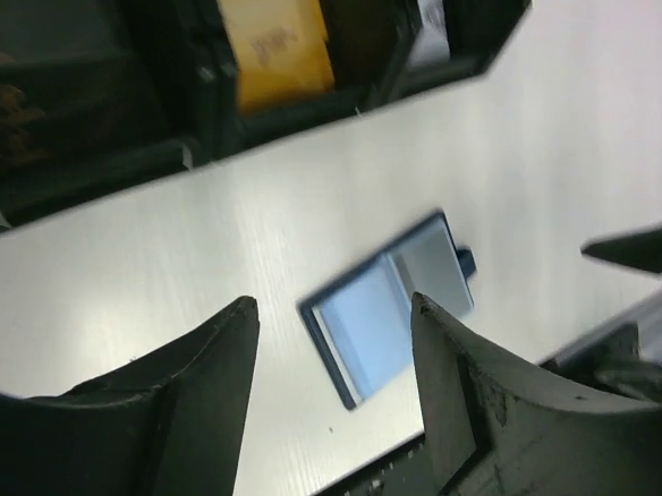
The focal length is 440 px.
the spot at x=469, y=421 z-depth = 3.2 inches
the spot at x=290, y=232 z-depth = 12.4 inches
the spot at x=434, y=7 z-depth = 13.6 inches
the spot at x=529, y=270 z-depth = 18.5 inches
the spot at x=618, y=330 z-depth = 22.9 inches
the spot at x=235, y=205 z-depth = 11.4 inches
